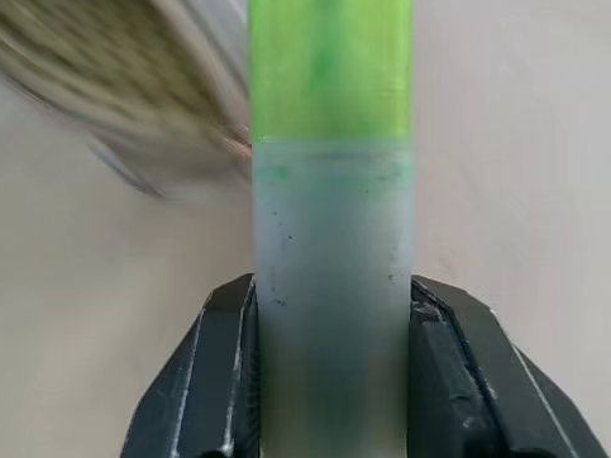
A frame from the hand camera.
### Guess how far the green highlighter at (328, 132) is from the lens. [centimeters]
About 7.2 centimeters.

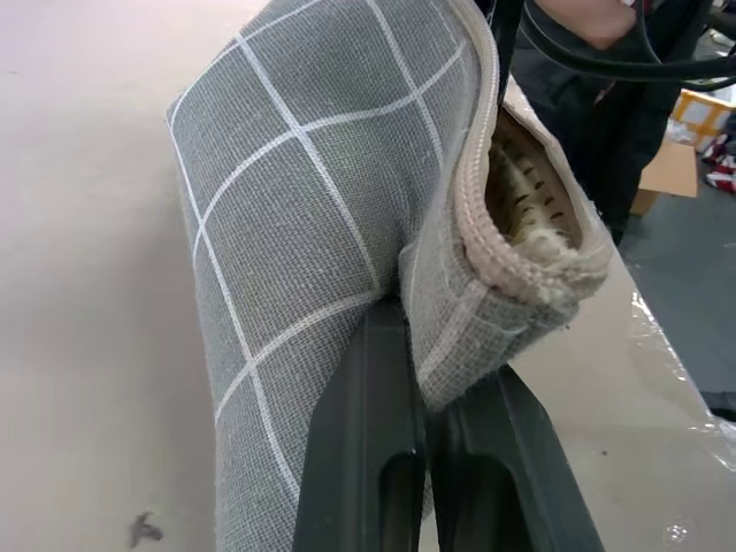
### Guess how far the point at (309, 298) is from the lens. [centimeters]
About 9.0 centimeters.

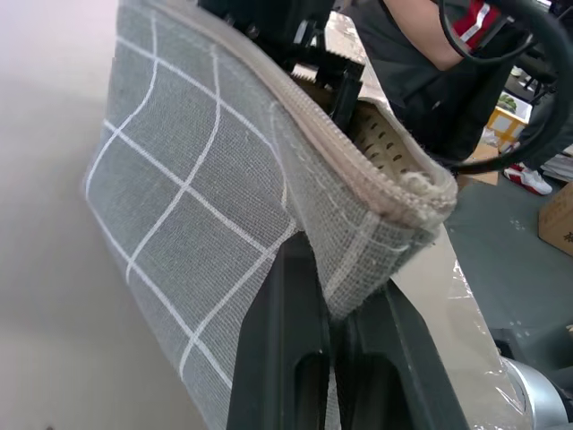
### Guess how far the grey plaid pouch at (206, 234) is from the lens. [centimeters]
About 11.8 centimeters.

